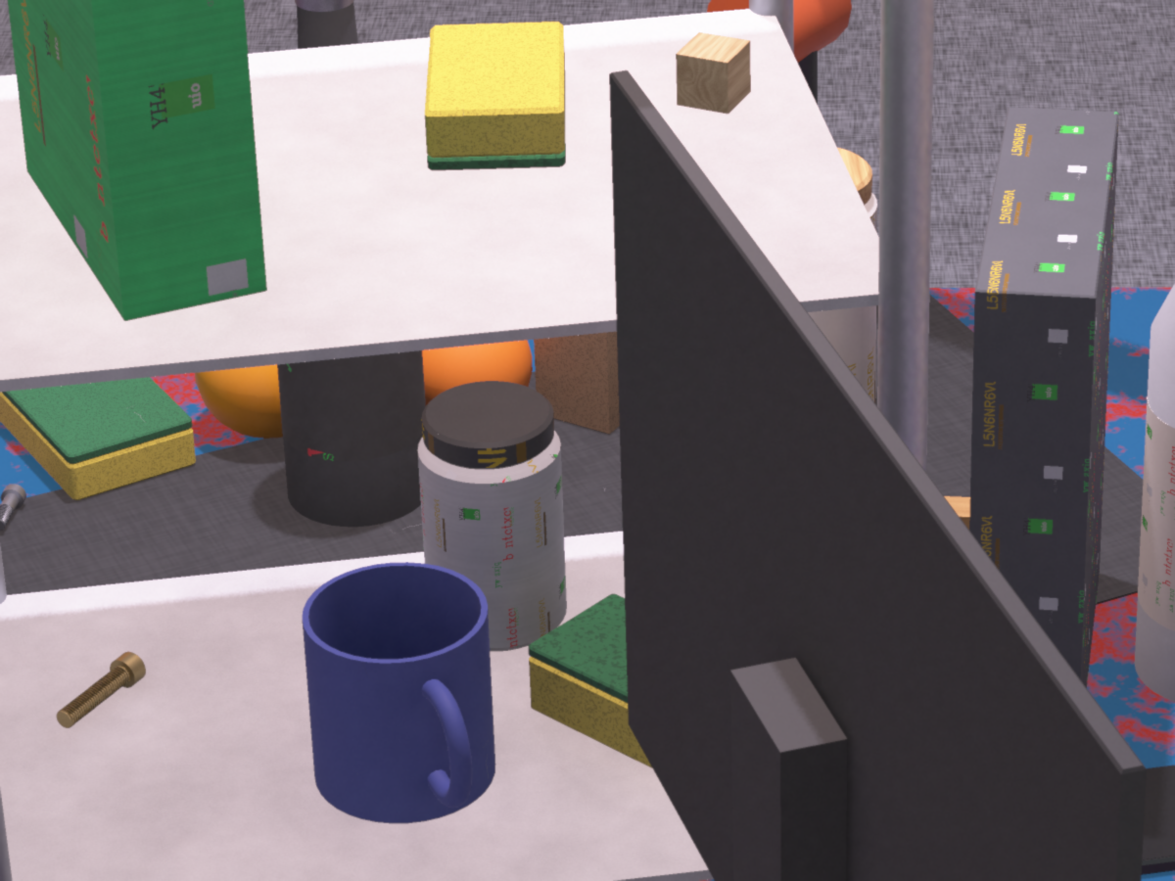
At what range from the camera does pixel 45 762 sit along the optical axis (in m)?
1.873

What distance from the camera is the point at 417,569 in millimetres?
1848

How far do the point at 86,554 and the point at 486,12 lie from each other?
7.900 feet

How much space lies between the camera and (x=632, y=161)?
1548 mm

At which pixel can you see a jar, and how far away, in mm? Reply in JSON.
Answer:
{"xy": [496, 503], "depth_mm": 1894}

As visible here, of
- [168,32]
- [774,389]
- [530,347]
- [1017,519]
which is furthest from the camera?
[530,347]

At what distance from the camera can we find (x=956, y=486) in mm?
2077

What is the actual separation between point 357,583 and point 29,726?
0.604 feet

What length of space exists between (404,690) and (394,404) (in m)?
0.281

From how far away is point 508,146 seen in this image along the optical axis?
1.752 meters

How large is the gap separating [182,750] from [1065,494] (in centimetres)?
44.1

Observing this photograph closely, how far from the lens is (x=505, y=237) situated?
5.582ft

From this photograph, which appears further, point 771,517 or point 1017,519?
point 1017,519

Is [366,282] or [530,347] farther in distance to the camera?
[530,347]

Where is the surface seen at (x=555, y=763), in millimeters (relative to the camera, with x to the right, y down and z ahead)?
(-15, 153, 1860)

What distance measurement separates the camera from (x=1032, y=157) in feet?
6.002

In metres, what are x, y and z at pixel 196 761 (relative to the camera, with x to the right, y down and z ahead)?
(-0.186, 0.153, 1.870)

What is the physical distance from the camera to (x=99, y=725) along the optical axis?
6.229 ft
